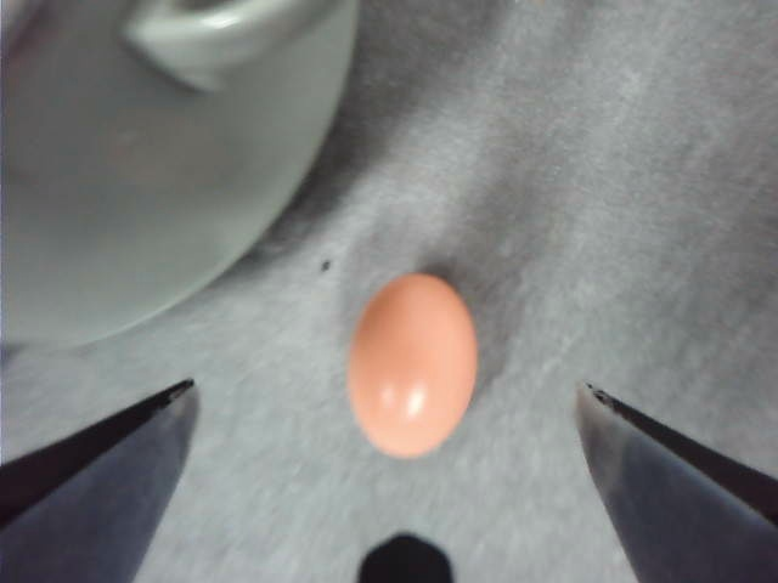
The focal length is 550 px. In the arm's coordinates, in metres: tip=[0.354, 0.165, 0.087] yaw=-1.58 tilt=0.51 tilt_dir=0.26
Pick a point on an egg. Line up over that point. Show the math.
Egg: at (412, 363)
Spot straight below the gripper: (414, 387)
Offset right in the image ≈ 0.000 m
Offset up in the image ≈ 0.007 m
Image right, in the arm's axes = (cos(yaw), sin(yaw)) = (cos(-1.58), sin(-1.58)) = (-0.009, -1.000)
Image up, in the arm's axes = (-sin(yaw), cos(yaw)) = (1.000, -0.009)
Move = offset right · image right + offset up · image up = 0.000 · (-0.009, -1.000) + 0.007 · (1.000, -0.009) = (0.007, 0.000) m
Goal = tip + move = (0.354, 0.165) + (0.007, 0.000) = (0.361, 0.165) m
Distance to move = √(0.007² + 0.000²) = 0.007 m
Lined up before the move (within 0.02 m)? 0.007 < 0.02, so yes
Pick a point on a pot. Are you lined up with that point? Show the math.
Pot: at (146, 158)
Spot straight below the gripper: (414, 387)
Offset right in the image ≈ -0.052 m
Offset up in the image ≈ 0.052 m
Image right, in the arm's axes = (cos(yaw), sin(yaw)) = (cos(-1.58), sin(-1.58)) = (-0.009, -1.000)
Image up, in the arm's axes = (-sin(yaw), cos(yaw)) = (1.000, -0.009)
Move = offset right · image right + offset up · image up = -0.052 · (-0.009, -1.000) + 0.052 · (1.000, -0.009) = (0.052, 0.052) m
Goal = tip + move = (0.354, 0.165) + (0.052, 0.052) = (0.406, 0.217) m
Distance to move = √(0.052² + 0.052²) = 0.074 m
Lined up (within 0.02 m)? 0.074 ≥ 0.02, so no
